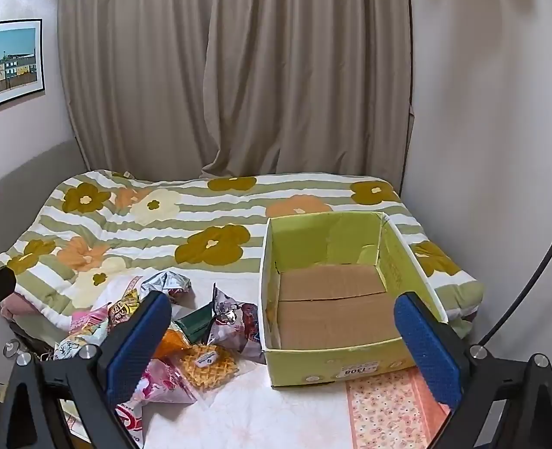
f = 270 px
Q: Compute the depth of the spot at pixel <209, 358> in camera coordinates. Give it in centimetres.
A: The camera is 36.6 cm from the spot at pixel <209, 358>.
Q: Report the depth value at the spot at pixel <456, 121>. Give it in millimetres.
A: Around 876 mm.
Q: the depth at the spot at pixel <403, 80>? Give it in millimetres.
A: The depth is 1178 mm.
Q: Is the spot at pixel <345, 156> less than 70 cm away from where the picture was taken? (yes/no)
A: No
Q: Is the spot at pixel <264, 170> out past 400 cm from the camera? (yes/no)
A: No
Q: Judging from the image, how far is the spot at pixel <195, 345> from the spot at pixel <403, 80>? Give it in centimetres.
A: Close to 151.6 cm.
